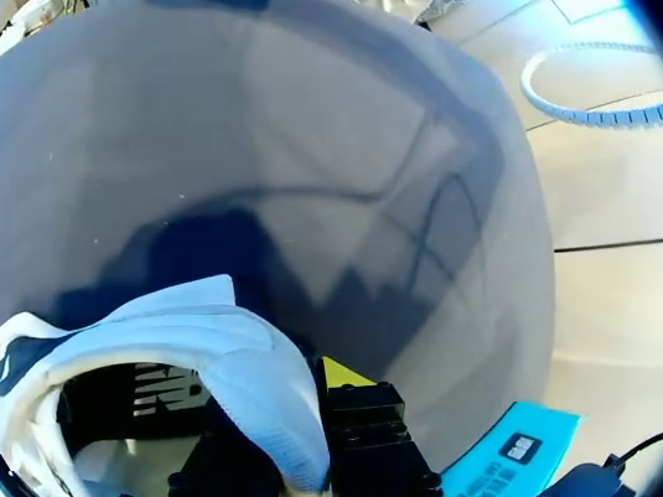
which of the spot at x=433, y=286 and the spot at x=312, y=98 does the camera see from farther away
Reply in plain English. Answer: The spot at x=433, y=286 is the more distant one.
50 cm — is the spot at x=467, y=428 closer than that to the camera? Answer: Yes
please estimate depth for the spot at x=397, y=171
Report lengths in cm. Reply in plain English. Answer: Looks like 22.0 cm.
